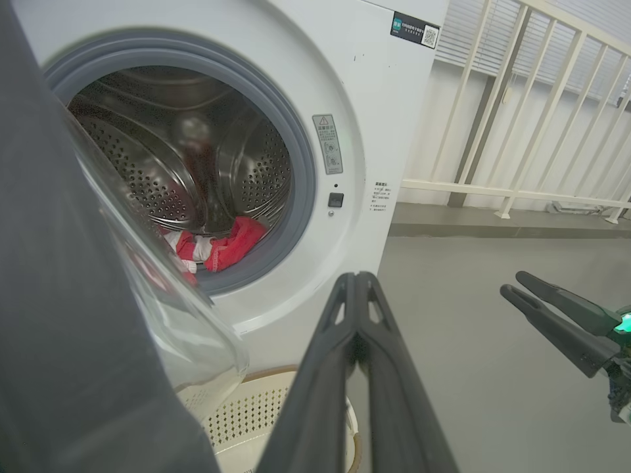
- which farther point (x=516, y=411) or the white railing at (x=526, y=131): white railing at (x=526, y=131)
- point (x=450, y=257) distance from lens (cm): 140.7
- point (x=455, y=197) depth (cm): 166.5
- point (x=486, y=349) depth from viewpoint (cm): 93.2
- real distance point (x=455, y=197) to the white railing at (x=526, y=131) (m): 0.473
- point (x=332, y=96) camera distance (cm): 38.5
